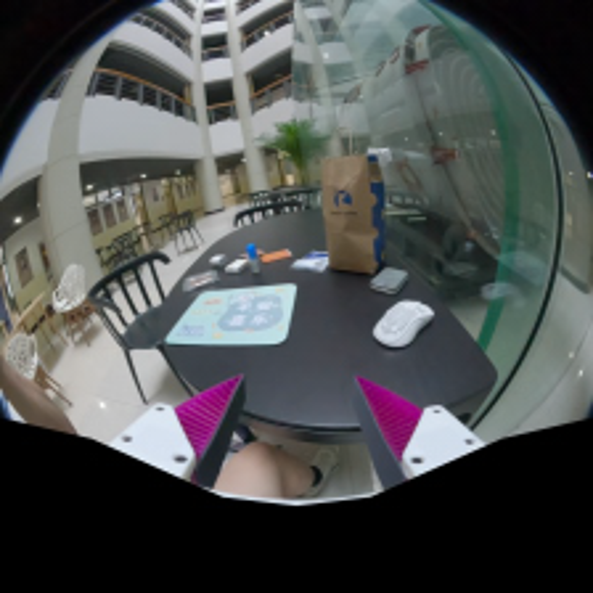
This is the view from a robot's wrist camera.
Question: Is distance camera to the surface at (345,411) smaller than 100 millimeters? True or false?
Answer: False

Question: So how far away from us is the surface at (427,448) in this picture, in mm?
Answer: Roughly 67 millimeters.

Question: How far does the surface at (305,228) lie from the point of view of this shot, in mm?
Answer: Roughly 1114 millimeters from the viewpoint.

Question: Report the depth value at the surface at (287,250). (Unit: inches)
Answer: Its depth is about 33.5 inches.

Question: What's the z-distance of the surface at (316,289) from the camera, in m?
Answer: Roughly 0.555 meters.

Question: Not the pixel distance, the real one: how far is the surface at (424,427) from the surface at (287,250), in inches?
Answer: About 31.8 inches apart.

